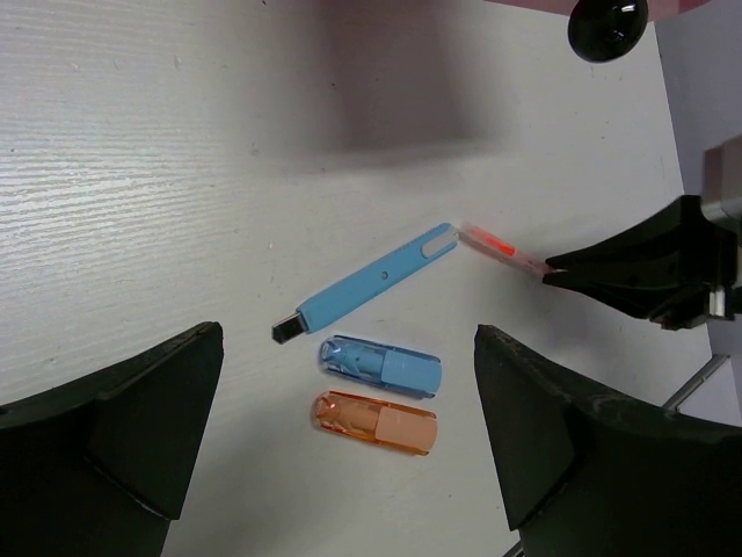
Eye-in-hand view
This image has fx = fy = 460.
**How far should the jaws open to grab the orange capsule? Give it in millimetres. Leave out the unit.**
23

**How wide do my fingers need to spread to hold the blue pen at x=377, y=277? Give it in millimetres. Leave out the unit.**
17

**How long would a straight line from the orange-pink marker at x=472, y=234 to the orange capsule at x=406, y=428 be? Give it in millimetres. Leave out the unit.**
148

